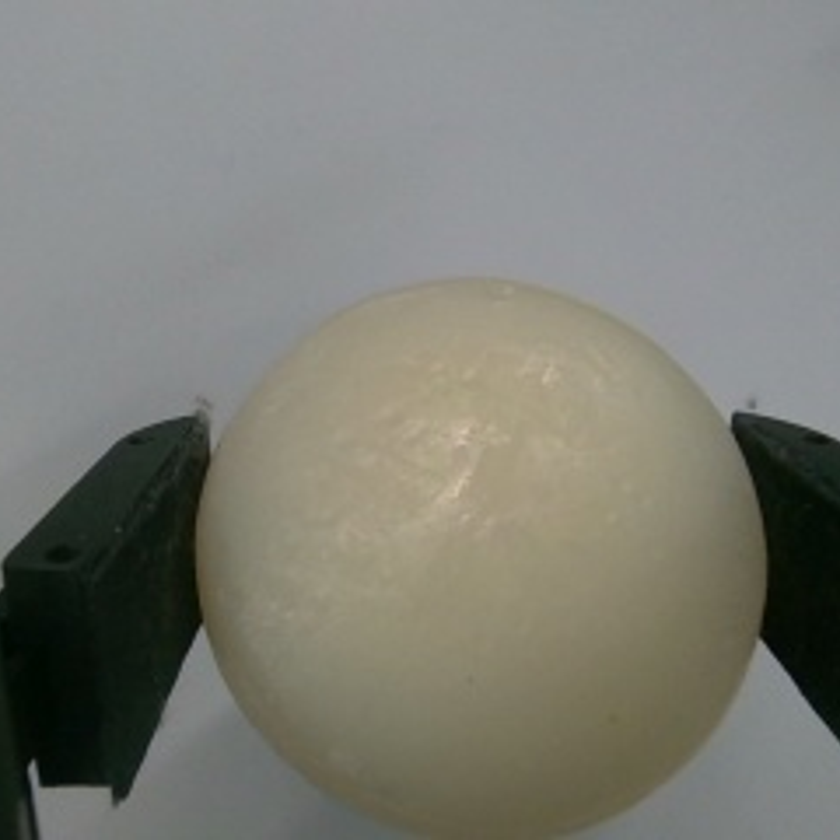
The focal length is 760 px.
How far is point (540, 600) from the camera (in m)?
0.07
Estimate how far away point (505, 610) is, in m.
0.07
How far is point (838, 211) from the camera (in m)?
0.23
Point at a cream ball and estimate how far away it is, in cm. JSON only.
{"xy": [484, 533], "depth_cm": 7.3}
